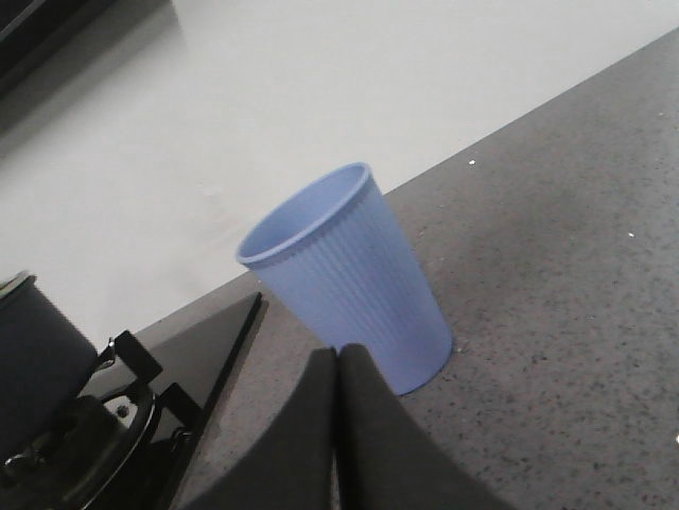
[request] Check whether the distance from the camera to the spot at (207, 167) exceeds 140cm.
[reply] No.
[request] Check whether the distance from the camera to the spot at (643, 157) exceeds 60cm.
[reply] No.
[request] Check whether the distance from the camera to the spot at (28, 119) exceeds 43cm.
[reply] Yes.
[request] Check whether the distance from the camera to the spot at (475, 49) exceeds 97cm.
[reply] No.
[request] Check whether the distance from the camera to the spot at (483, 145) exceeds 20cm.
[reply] Yes.
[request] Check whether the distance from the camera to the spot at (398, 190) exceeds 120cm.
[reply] No.
